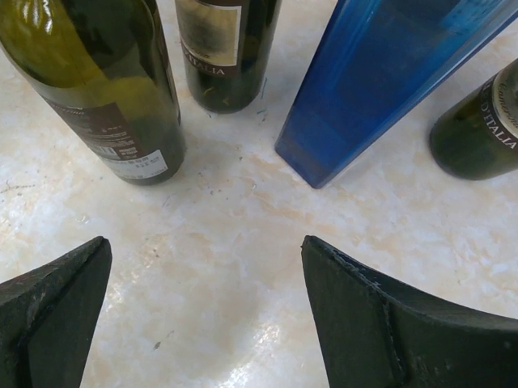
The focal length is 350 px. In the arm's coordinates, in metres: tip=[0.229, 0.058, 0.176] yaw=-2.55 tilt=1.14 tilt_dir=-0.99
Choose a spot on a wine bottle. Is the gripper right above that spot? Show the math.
Wine bottle: at (226, 26)
Spot straight below the gripper: (206, 270)
Error right in the image: about 0.012 m
Error up in the image: about 0.141 m
Image right, in the arm's axes = (cos(yaw), sin(yaw)) = (cos(-2.55), sin(-2.55)) = (-0.830, -0.558)
Image up, in the arm's axes = (-sin(yaw), cos(yaw)) = (0.558, -0.830)
Move = error right * image right + error up * image up = 0.012 * (-0.830, -0.558) + 0.141 * (0.558, -0.830) = (0.069, -0.124) m
Target = tip + move = (0.229, 0.058) + (0.069, -0.124) = (0.298, -0.066) m
Length of the move = sqrt(0.069^2 + (-0.124)^2) = 0.142 m
Lined up (within 0.02 m)? 0.142 >= 0.02, so no
